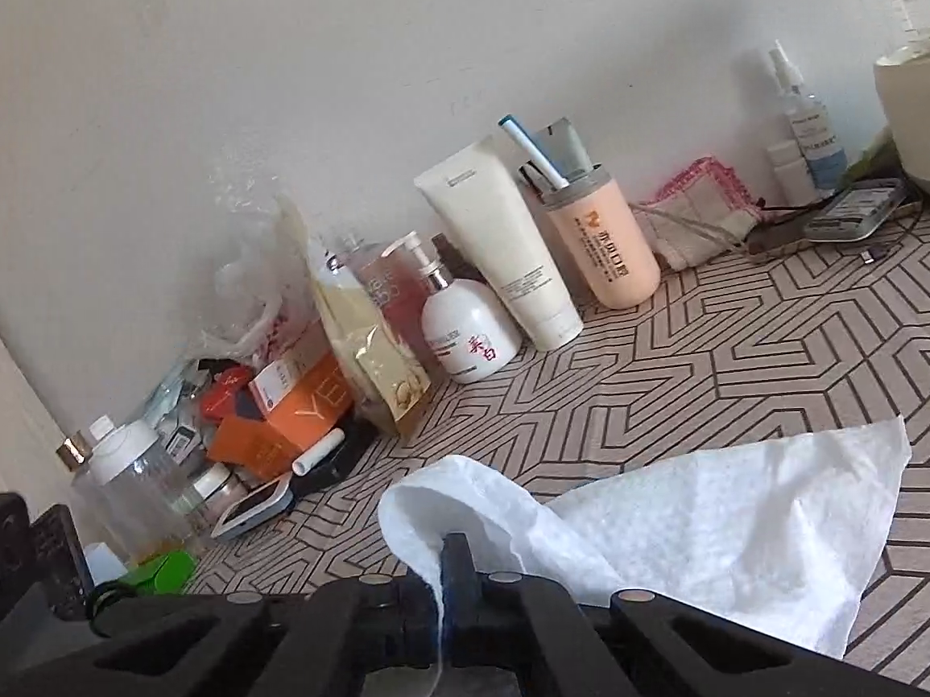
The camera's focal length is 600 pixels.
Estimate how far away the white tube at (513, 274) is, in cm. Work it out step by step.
True span ≈ 18.1 cm
Endpoints: (451, 157), (553, 348)
Span in the image = √((553 - 451)² + (348 - 157)²) = 217 px
Distance from the camera = focal length · true span / span in the image = 600 · 18.1 / 217 = 50.0 cm
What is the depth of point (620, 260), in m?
0.451
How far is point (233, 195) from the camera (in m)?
0.510
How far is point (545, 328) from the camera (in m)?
0.495
